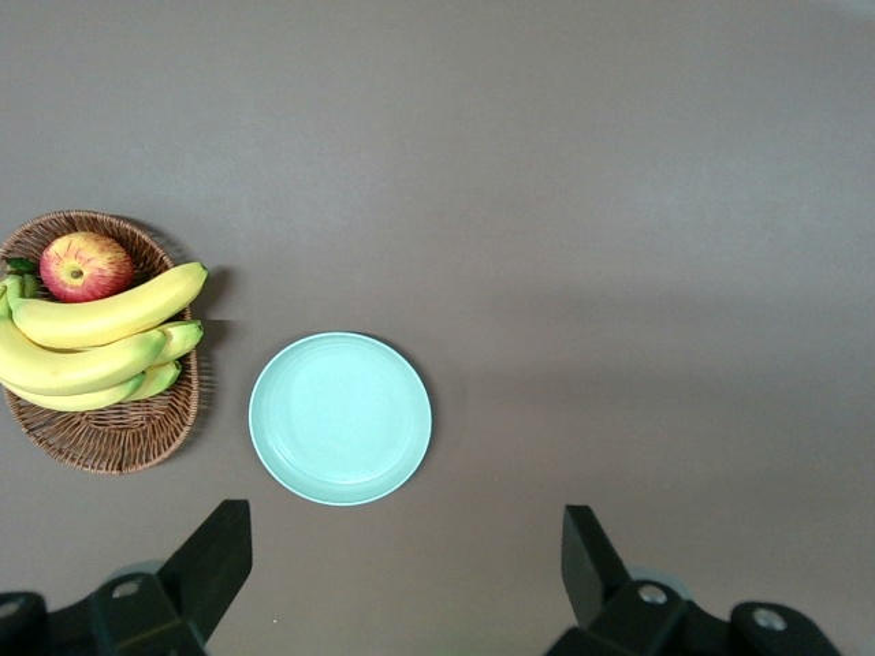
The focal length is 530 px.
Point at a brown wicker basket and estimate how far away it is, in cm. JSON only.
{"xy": [123, 438], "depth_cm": 58.9}
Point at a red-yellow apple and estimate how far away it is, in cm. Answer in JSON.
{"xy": [84, 265], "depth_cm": 49.4}
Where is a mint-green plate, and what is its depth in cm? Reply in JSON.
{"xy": [338, 403], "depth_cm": 59.5}
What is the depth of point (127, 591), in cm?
10.2
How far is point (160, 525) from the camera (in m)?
0.623
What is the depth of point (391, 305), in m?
0.583
